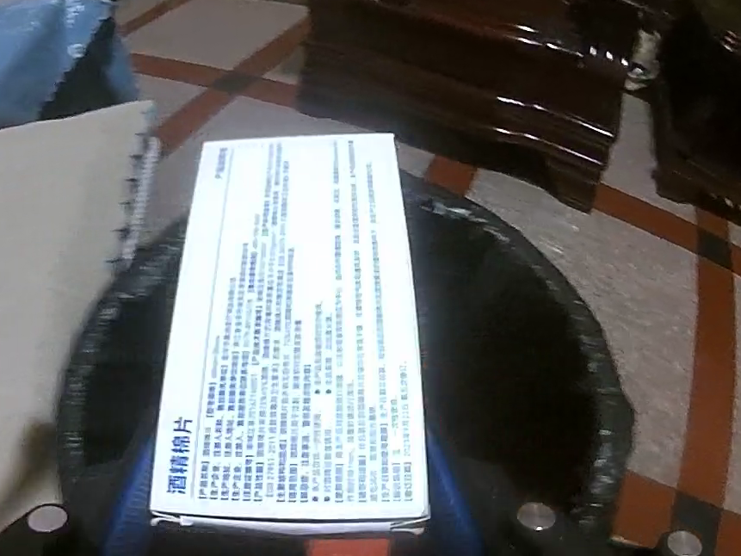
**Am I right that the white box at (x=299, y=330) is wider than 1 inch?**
Yes.

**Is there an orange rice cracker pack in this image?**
No.

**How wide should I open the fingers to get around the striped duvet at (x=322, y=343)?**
I can't find the striped duvet in this picture.

